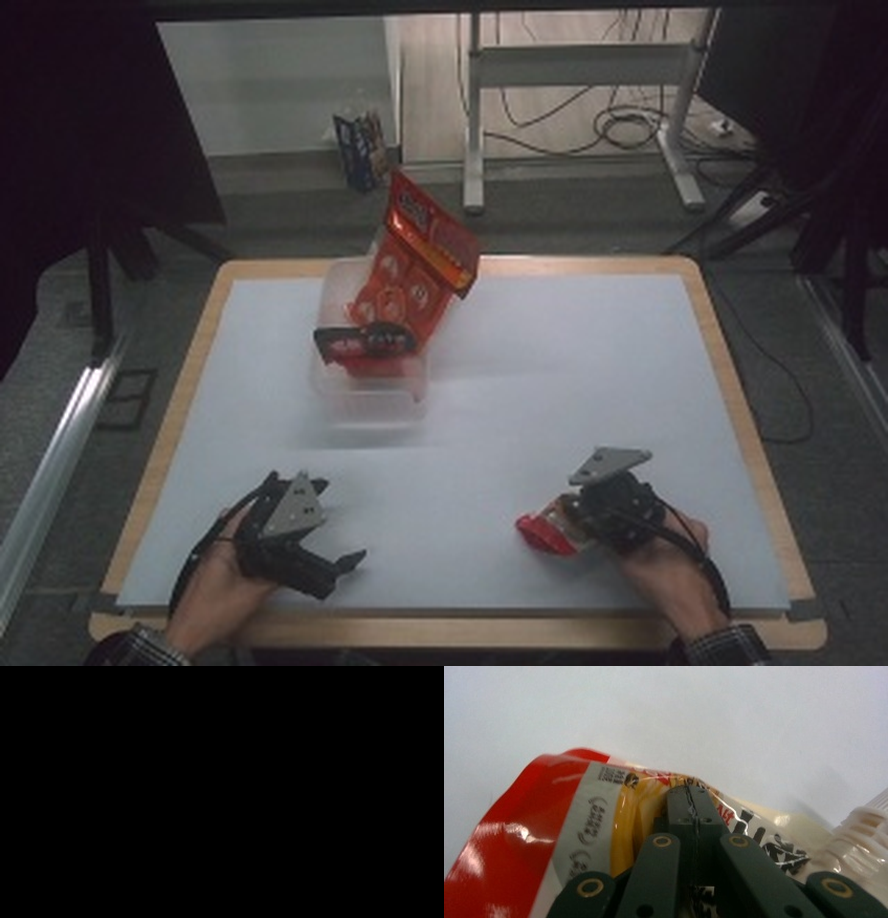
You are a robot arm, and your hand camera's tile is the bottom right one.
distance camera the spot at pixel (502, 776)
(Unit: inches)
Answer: About 4.6 inches
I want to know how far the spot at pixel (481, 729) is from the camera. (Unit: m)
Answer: About 0.124 metres
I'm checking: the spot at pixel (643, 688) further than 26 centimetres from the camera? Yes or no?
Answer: No
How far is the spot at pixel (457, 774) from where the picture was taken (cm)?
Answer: About 11.5 centimetres
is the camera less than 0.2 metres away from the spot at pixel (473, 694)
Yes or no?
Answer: Yes
